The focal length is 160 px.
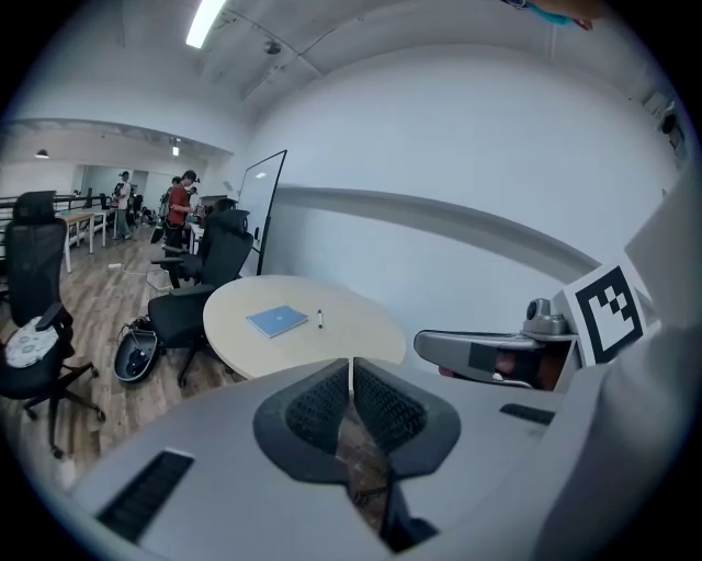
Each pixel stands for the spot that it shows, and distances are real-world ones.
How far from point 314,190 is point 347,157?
473 millimetres

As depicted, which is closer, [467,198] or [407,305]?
[467,198]

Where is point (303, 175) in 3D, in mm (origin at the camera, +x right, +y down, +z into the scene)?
(-486, -1049, 1487)

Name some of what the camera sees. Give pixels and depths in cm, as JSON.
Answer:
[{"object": "notebook", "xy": [276, 319], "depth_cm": 66.9}]

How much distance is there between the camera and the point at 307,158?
1.461 meters

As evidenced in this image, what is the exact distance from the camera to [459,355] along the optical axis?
115 mm

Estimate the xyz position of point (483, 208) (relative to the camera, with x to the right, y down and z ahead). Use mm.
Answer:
(715, -382, 718)

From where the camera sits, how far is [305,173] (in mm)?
1472

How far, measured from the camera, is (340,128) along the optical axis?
1.221 metres

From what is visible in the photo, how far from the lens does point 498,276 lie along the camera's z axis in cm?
81.2

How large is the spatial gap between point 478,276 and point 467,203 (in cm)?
44.7

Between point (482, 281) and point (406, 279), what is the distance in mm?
497

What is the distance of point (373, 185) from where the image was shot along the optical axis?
1073 millimetres

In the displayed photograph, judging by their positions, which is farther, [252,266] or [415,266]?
[252,266]

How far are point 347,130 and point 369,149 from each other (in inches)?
15.07

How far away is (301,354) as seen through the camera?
0.527 meters

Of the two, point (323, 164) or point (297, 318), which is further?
point (323, 164)

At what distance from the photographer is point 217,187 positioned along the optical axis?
8.847 ft
